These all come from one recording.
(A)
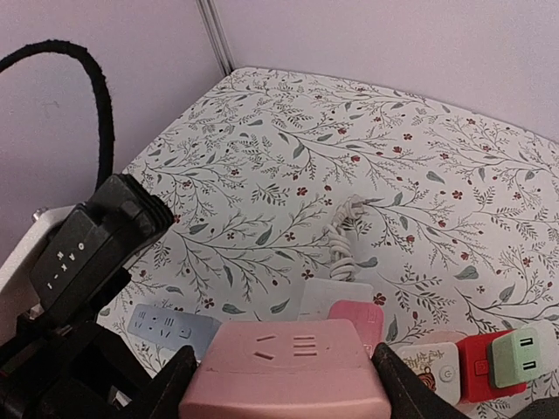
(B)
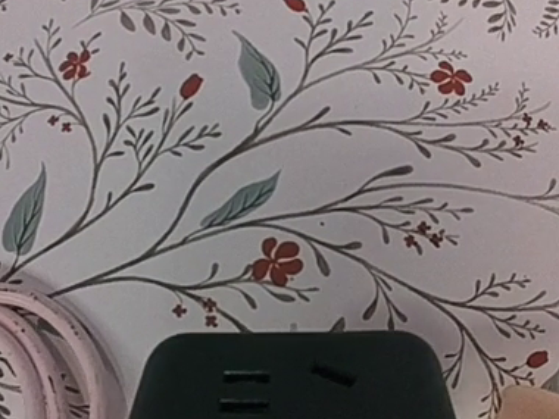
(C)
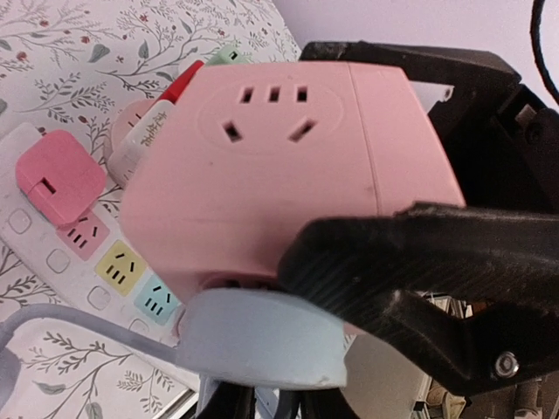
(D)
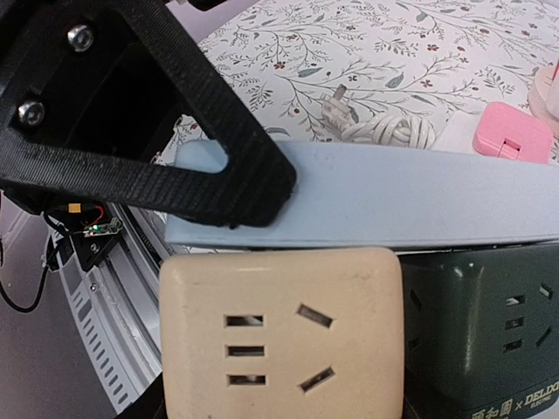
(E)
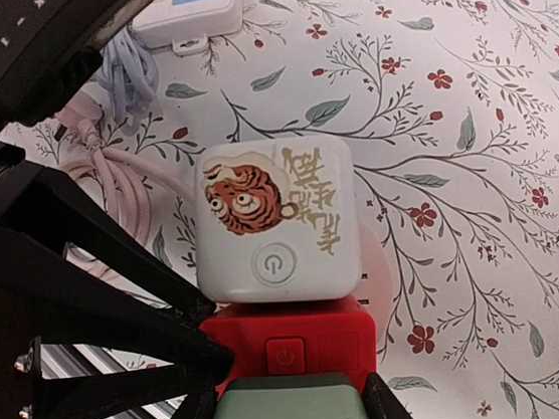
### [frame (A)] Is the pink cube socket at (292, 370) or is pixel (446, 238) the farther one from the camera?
pixel (446, 238)

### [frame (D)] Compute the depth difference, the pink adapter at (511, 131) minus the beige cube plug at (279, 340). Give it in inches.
4.9in

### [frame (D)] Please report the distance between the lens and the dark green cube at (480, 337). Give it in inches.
2.4in

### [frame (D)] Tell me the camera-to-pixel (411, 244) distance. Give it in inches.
2.6in

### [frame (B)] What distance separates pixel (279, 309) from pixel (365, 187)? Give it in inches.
1.9in

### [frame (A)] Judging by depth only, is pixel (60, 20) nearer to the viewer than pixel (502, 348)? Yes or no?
no

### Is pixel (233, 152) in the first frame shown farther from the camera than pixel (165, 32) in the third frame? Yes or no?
yes

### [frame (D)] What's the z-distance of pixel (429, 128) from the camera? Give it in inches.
8.8in

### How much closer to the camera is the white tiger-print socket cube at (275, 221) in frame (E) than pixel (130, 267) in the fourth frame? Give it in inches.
7.0in

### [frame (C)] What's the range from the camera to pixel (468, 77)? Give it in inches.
3.0in

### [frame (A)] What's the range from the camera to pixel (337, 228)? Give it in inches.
15.1in

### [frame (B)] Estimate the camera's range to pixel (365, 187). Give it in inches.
6.4in

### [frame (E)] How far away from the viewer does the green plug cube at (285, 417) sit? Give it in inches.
2.9in

